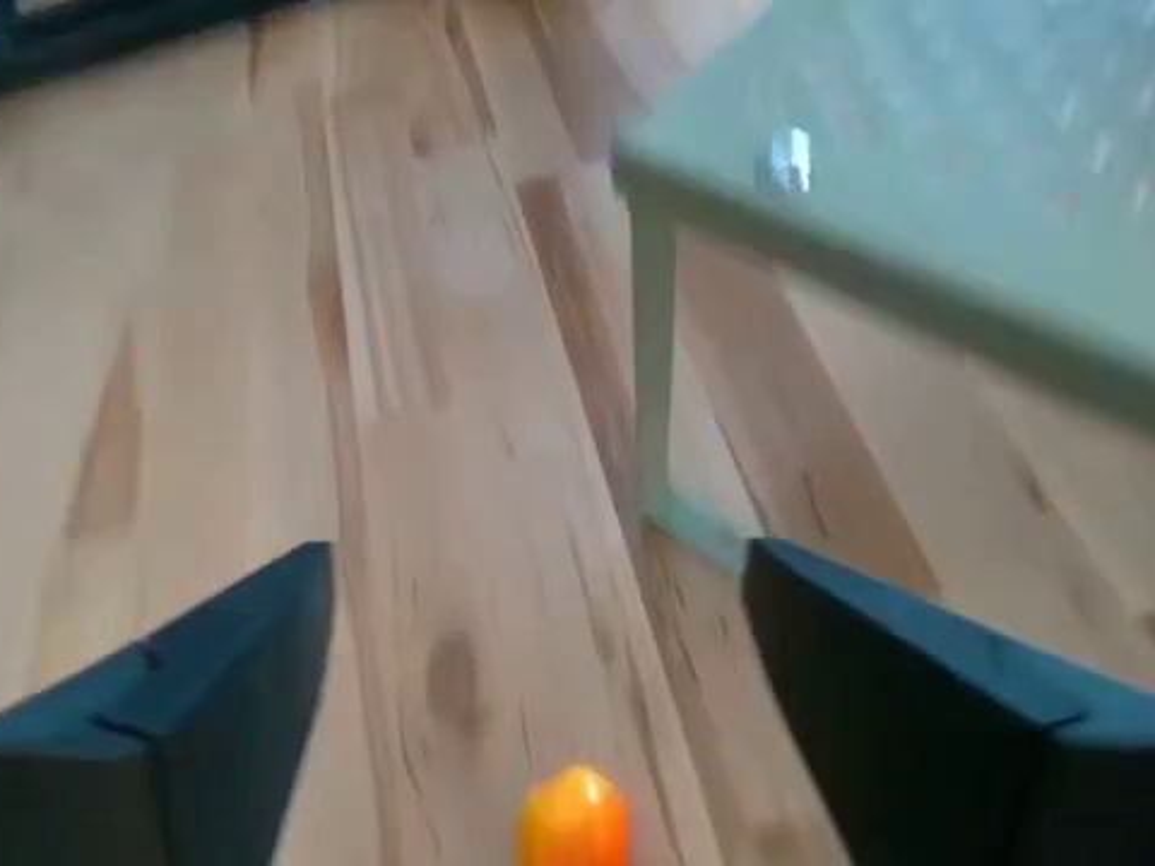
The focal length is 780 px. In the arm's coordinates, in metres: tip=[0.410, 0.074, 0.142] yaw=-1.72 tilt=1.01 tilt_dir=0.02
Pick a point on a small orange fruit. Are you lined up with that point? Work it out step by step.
Small orange fruit: pixel (573, 814)
Where the gripper would land if lowered straight down: (647, 786)
Error right in the image ≈ -0.018 m
Error up in the image ≈ -0.011 m
Image right, in the arm's axes = (cos(yaw), sin(yaw)) = (cos(-1.72), sin(-1.72)) = (-0.149, -0.989)
Image up, in the arm's axes = (-sin(yaw), cos(yaw)) = (0.989, -0.149)
Move = error right × image right + error up × image up = -0.018 × (-0.149, -0.989) + (-0.011) × (0.989, -0.149) = (-0.008, 0.019) m
New position = tip + move = (0.410, 0.074) + (-0.008, 0.019) = (0.402, 0.093) m
Length of the move = √((-0.008)² + 0.019²) = 0.021 m
Lined up (within 0.02 m)? 0.021 ≥ 0.02, so no
